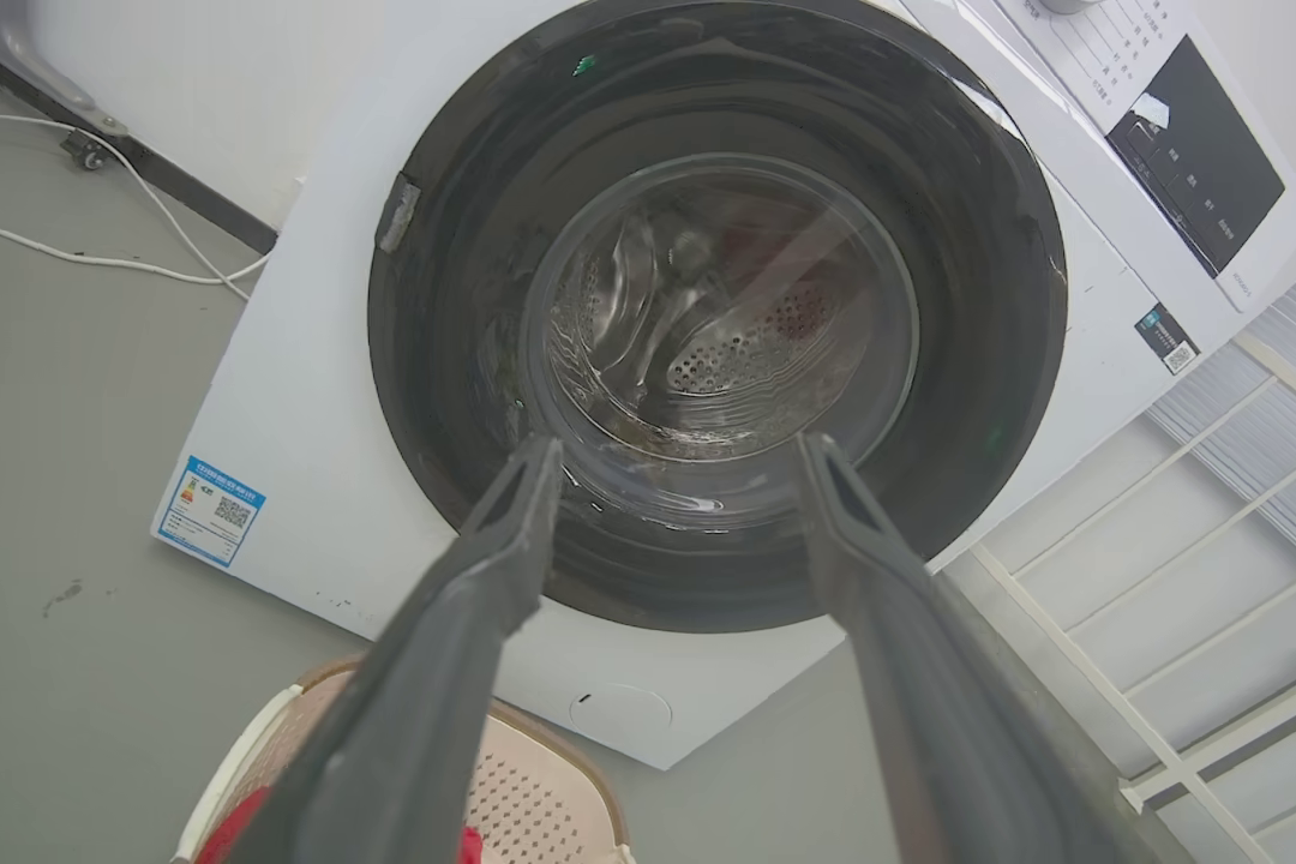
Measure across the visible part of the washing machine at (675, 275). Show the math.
Real span ≈ 62.2 cm
Edges: (337, 119), (1076, 460)
Span in pixels = √((1076 − 337)² + (460 − 119)²) = 814 px
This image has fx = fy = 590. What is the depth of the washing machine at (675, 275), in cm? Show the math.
Distance = focal length × real span ÷ span in pixels = 590 × 62.2 ÷ 814 = 45.1 cm
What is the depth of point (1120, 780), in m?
1.637
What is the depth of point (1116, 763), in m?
1.666
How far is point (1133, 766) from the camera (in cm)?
163.8
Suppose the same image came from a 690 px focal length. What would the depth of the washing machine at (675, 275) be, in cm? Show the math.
Distance = focal length × real span ÷ span in pixels = 690 × 62.2 ÷ 814 = 52.7 cm
